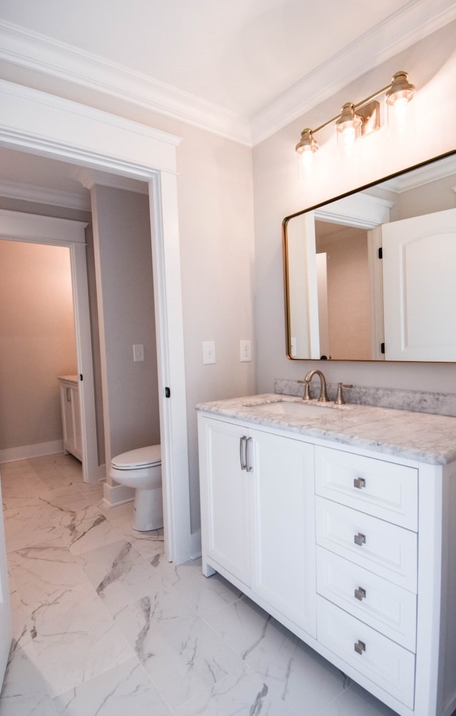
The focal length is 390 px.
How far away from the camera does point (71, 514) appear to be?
2.69 m

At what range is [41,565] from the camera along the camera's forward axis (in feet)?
6.79

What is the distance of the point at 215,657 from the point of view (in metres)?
1.42

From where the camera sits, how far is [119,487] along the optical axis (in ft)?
9.22

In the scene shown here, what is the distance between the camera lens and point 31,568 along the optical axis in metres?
2.04

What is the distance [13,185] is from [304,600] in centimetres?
326

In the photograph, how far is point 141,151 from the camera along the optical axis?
1.87m

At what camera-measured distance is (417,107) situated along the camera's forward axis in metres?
1.51

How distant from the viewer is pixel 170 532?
205cm

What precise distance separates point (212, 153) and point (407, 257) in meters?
1.25

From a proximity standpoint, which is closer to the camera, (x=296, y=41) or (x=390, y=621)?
(x=390, y=621)

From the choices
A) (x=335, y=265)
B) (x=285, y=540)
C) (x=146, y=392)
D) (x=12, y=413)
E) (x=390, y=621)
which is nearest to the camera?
(x=390, y=621)

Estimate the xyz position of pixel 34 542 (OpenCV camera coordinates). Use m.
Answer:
(-1.16, 1.10, 2.32)

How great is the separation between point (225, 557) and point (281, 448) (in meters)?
0.69

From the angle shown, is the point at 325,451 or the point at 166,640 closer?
the point at 325,451

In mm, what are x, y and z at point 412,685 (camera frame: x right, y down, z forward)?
(493, 873, 1034)

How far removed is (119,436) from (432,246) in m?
2.32

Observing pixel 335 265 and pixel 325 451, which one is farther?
pixel 335 265

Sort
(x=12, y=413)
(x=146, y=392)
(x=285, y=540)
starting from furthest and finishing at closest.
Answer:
1. (x=12, y=413)
2. (x=146, y=392)
3. (x=285, y=540)

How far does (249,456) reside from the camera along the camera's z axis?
157 cm

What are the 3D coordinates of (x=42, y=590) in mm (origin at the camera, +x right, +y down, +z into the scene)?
(-887, 1113, 1852)

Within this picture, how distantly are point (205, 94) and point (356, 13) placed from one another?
30.7 inches

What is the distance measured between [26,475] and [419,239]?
11.9ft
